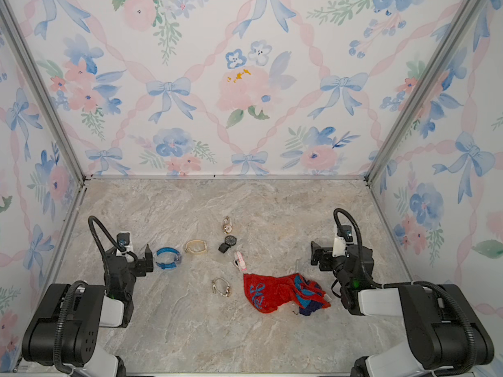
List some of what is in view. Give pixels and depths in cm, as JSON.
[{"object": "red blue patterned cloth", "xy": [269, 293], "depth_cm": 90.8}, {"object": "gold bracelet watch", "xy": [220, 285], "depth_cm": 93.7}]
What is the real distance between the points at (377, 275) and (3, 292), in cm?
109.5
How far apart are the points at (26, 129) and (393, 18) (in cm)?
109.5
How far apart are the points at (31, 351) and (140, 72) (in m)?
0.808
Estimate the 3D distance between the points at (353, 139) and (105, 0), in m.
0.925
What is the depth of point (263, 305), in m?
0.878
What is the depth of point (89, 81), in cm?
95.8
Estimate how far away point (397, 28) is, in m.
0.843
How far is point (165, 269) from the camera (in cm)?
97.4
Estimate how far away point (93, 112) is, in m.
1.049
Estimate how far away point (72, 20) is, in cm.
82.8
